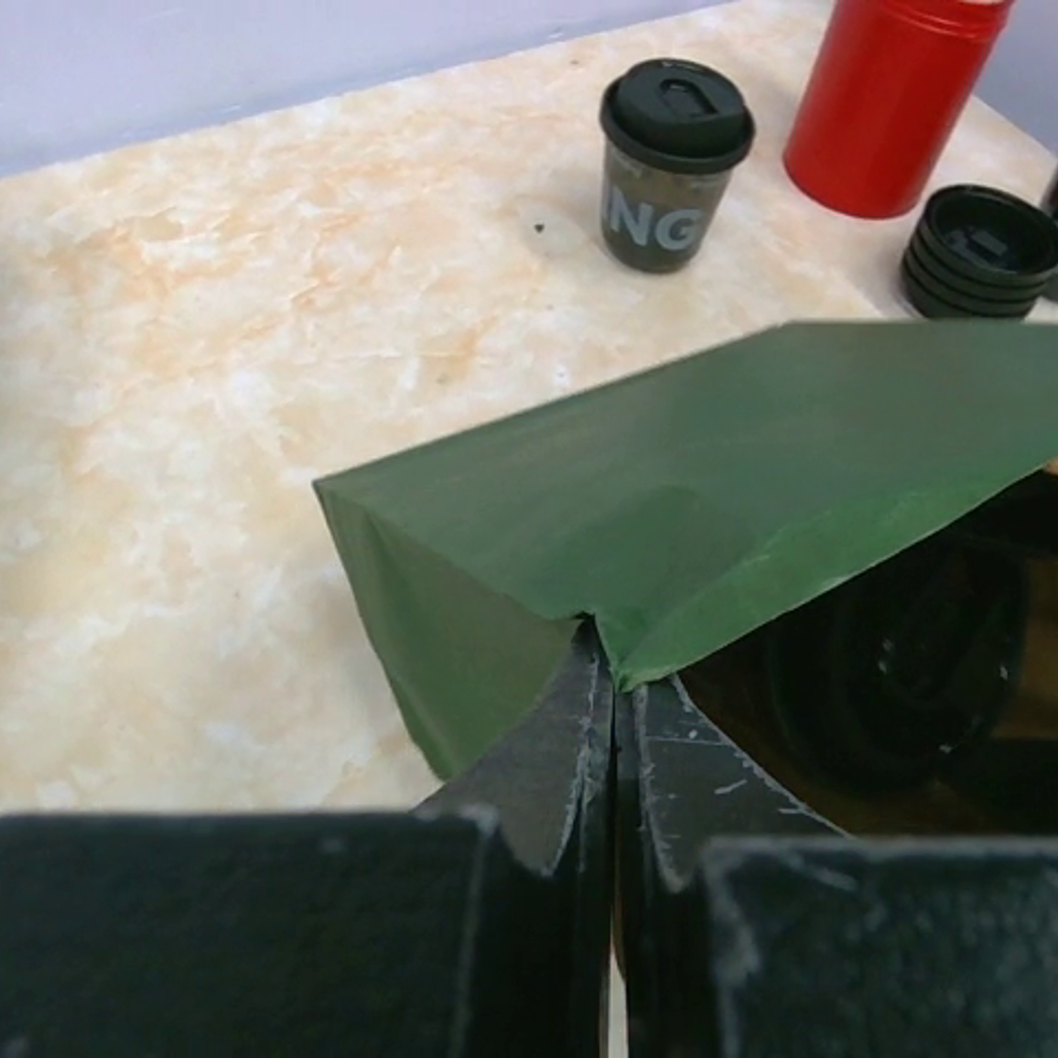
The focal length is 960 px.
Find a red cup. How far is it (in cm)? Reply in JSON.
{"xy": [902, 54], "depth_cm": 58.2}
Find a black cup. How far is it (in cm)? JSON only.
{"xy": [675, 115], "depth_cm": 52.1}
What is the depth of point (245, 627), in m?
0.424
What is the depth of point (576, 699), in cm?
11.2
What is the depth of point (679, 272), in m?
0.609
